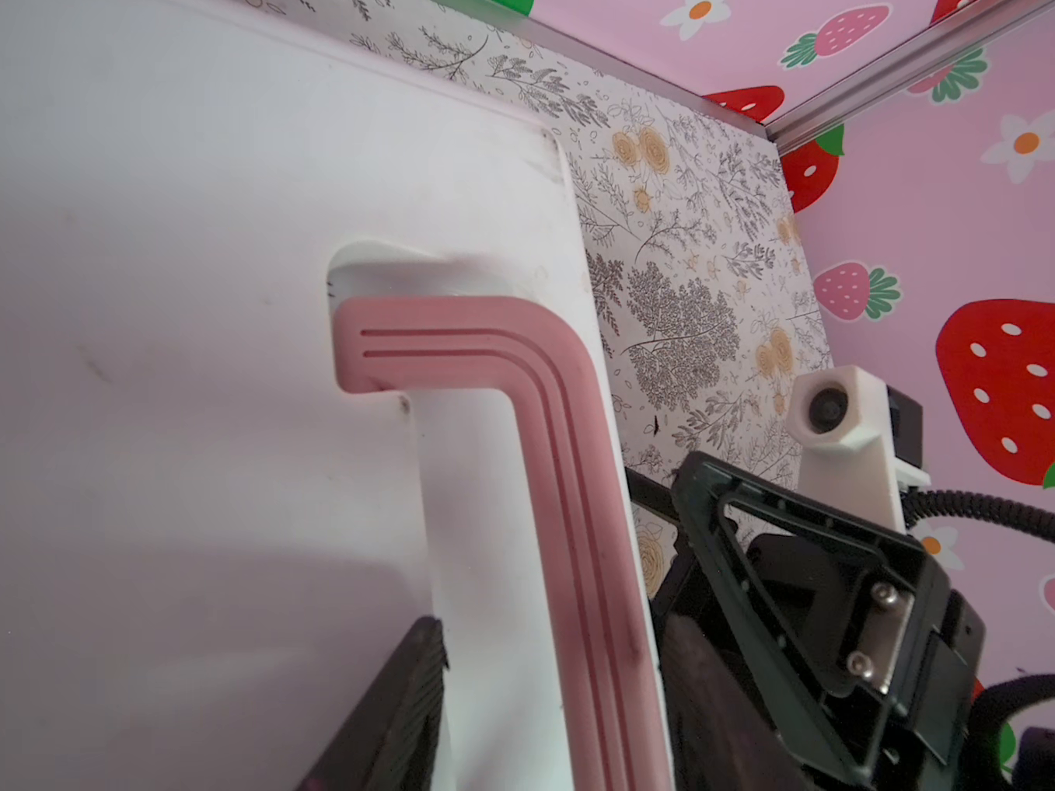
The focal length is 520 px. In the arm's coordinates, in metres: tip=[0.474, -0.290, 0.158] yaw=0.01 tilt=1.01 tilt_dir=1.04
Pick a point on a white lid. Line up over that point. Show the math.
White lid: pixel (155, 263)
Spot straight below the gripper: (495, 638)
Error right in the picture: about -0.068 m
Error up in the picture: about 0.058 m
Picture right, in the arm's axes = (cos(yaw), sin(yaw)) = (cos(0.01), sin(0.01)) = (1.000, 0.010)
Picture up, in the arm's axes = (-sin(yaw), cos(yaw)) = (-0.010, 1.000)
Move = error right * picture right + error up * picture up = -0.068 * (1.000, 0.010) + 0.058 * (-0.010, 1.000) = (-0.069, 0.057) m
Goal = tip + move = (0.474, -0.290) + (-0.069, 0.057) = (0.405, -0.233) m
Length of the move = sqrt((-0.069)^2 + 0.057^2) = 0.089 m
Already lined up (within 0.02 m)? 0.089 >= 0.02, so no
